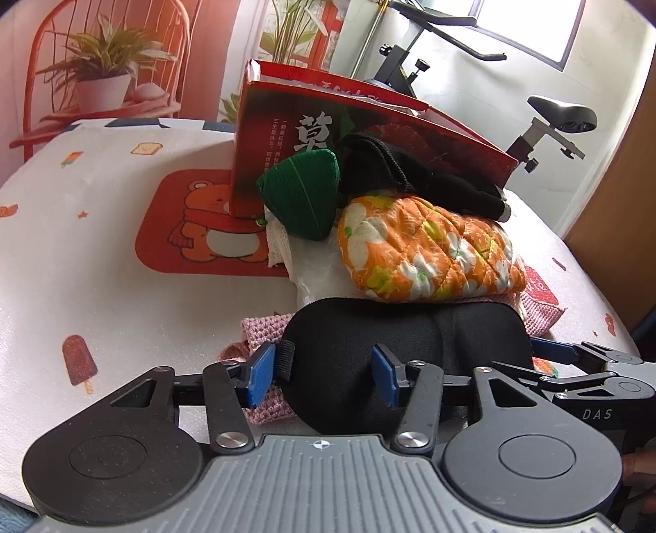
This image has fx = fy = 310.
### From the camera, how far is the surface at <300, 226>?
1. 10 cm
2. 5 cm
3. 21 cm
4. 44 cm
3. 21 cm

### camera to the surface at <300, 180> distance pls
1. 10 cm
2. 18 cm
2. 18 cm

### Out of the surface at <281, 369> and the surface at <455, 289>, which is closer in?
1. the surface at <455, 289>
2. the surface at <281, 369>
2. the surface at <281, 369>

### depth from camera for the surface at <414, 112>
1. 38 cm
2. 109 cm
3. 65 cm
1. 38 cm

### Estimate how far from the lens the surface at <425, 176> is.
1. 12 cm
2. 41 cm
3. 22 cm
3. 22 cm

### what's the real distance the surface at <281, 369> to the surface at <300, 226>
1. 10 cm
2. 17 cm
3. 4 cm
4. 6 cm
1. 10 cm

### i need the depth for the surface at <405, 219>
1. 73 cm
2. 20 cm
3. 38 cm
2. 20 cm

